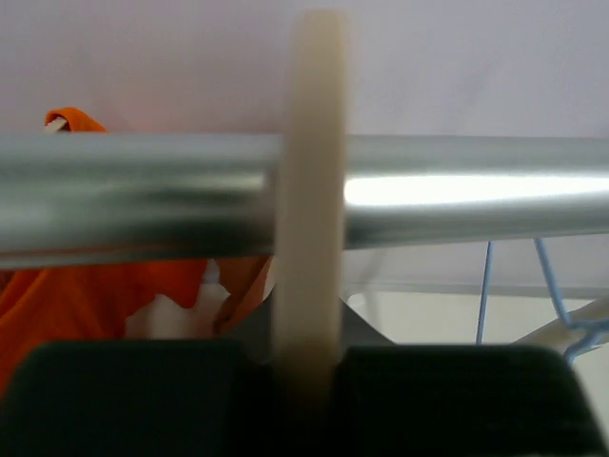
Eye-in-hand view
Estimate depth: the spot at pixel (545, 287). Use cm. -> 67.9 centimeters.
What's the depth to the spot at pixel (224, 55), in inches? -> 11.5 inches.
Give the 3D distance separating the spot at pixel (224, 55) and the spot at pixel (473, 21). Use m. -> 0.192 meters.
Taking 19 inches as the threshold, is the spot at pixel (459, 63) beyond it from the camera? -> No.
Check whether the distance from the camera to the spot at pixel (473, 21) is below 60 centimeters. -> Yes.
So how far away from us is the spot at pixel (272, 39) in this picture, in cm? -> 28.3 centimeters.
